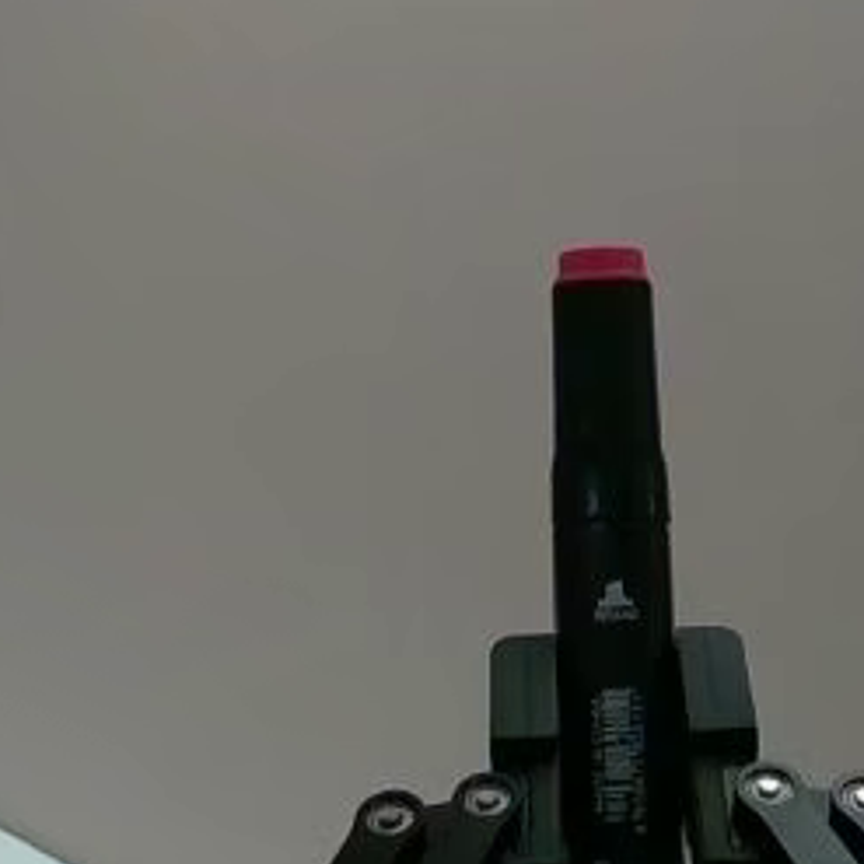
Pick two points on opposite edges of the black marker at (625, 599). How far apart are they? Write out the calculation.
Actual span: about 1.2 cm
Edges: (558, 601), (670, 598)
Span in the image = sqrt((670 - 558)^2 + (601 - 598)^2) = 112 px
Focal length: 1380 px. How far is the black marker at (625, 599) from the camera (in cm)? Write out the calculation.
Depth = focal length * actual span / span in the image = 1380 * 1.2 / 112 = 14.8 cm
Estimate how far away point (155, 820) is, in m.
0.51
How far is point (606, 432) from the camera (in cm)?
15.5
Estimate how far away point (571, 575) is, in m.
0.15
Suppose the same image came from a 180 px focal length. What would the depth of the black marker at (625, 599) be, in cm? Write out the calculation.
Depth = focal length * actual span / span in the image = 180 * 1.2 / 112 = 1.9 cm
